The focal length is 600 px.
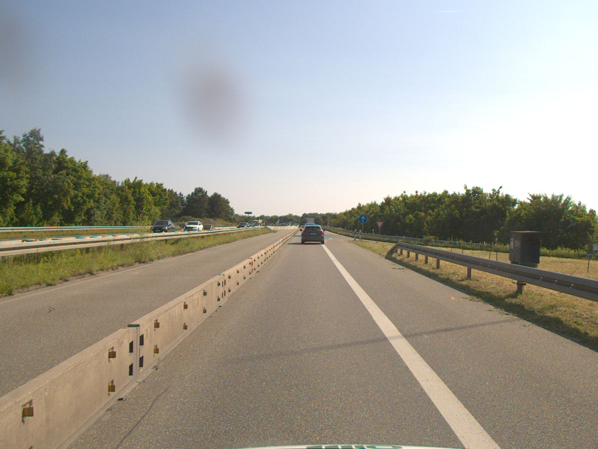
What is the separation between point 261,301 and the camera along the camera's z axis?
11.9 m

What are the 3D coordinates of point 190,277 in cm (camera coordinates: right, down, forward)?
(-308, 144, 1733)

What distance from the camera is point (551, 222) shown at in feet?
173

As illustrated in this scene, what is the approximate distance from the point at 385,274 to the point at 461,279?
3030 mm

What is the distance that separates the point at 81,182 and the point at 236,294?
5792 centimetres

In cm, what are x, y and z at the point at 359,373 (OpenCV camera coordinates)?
(64, 151, 638)

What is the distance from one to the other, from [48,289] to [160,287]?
2.48m

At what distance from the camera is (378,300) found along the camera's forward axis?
12.2 metres

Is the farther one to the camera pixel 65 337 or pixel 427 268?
pixel 427 268

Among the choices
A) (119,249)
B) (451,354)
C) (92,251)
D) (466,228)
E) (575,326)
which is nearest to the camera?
(451,354)

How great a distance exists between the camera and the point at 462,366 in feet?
21.7

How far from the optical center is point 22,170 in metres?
52.6

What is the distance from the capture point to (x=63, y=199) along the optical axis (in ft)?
202

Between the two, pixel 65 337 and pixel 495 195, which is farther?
pixel 495 195

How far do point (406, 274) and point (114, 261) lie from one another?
986 centimetres

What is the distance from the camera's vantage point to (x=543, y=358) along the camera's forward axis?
6967 mm

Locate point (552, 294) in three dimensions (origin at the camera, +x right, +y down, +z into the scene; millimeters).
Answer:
(5429, 1432, 12751)

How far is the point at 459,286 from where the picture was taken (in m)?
15.2

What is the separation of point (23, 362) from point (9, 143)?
57066 mm

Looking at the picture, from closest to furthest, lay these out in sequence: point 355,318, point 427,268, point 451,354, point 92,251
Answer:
point 451,354 < point 355,318 < point 427,268 < point 92,251

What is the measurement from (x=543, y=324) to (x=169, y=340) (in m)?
5.88

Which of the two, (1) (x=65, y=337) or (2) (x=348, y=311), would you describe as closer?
(1) (x=65, y=337)

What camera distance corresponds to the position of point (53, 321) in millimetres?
9544
